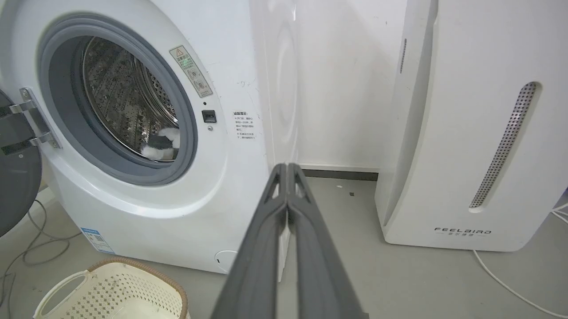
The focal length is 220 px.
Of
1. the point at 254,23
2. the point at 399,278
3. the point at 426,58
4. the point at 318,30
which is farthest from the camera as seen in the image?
the point at 318,30

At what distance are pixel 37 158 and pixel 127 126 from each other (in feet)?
0.656

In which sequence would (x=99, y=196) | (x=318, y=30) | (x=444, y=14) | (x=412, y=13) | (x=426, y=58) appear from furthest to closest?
1. (x=318, y=30)
2. (x=99, y=196)
3. (x=412, y=13)
4. (x=426, y=58)
5. (x=444, y=14)

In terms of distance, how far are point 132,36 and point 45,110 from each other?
31.3cm

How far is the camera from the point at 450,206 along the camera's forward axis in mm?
545

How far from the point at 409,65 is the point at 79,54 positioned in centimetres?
71.9

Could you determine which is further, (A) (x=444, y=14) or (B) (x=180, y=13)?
(A) (x=444, y=14)

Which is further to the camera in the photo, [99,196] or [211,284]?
[211,284]

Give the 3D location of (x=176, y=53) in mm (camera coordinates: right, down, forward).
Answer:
(-163, -161, 332)

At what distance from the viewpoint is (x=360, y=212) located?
81.1 cm

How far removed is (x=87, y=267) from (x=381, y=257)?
93.3 centimetres

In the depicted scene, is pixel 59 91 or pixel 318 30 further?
pixel 318 30

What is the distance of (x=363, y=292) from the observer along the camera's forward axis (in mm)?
563

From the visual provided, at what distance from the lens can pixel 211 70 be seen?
316mm

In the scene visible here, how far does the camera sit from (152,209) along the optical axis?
1.753 feet

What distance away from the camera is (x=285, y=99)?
54.2 centimetres

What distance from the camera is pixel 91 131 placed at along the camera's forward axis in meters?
0.512

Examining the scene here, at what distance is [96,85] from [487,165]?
935 millimetres

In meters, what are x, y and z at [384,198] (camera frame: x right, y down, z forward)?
(0.323, 0.128, 0.690)

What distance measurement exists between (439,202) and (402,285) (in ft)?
0.801

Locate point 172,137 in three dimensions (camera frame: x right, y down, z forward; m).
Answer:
(-0.313, -0.060, 0.619)

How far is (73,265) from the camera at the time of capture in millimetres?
687

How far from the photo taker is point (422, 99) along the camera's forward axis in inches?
18.26
